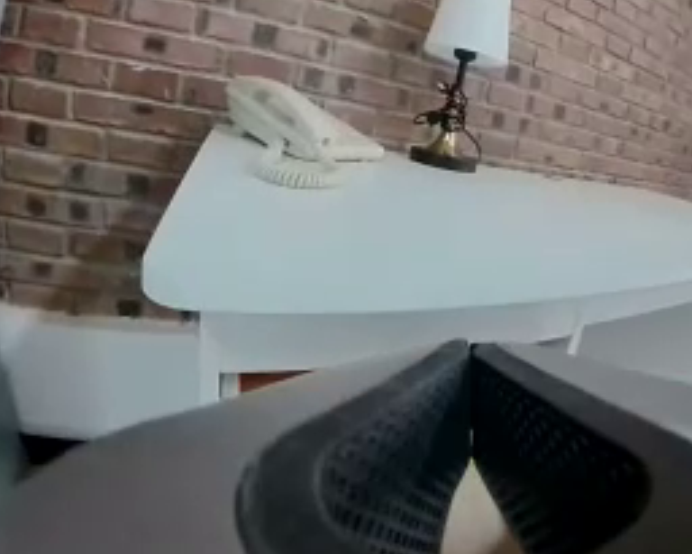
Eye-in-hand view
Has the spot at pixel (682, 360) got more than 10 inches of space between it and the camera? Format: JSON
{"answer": true}
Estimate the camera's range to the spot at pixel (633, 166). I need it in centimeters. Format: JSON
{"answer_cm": 101.8}
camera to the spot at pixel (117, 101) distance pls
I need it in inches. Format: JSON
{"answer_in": 24.8}
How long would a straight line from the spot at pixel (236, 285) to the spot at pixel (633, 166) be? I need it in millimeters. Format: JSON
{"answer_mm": 1281}
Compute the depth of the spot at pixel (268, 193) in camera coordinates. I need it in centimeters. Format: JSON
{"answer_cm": 33.8}
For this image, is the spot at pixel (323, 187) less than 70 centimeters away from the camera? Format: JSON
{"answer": true}
